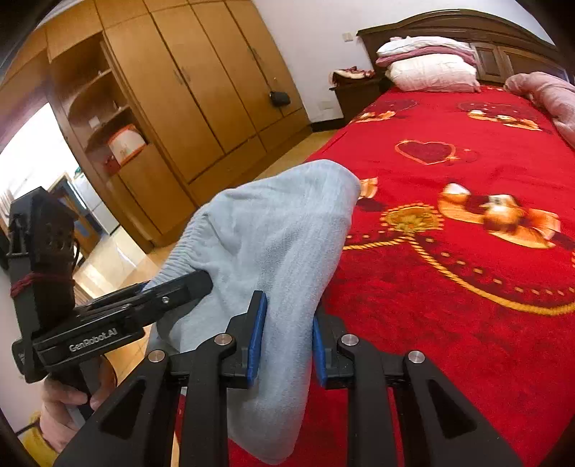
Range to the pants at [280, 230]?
12.5 centimetres.
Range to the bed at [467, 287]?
15.9 centimetres.
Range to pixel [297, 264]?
10.7 centimetres.
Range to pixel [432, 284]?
18.2 centimetres.
